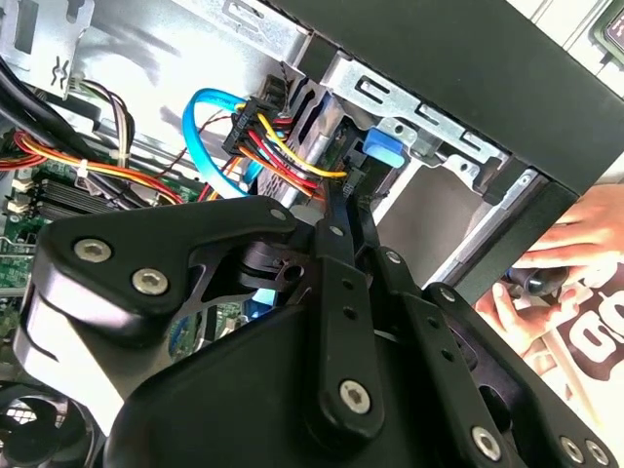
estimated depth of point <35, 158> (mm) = 247
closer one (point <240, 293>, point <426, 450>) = point <426, 450>
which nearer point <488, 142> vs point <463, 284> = point <488, 142>
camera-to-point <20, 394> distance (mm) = 336
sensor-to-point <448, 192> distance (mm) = 225
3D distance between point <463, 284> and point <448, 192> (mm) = 65
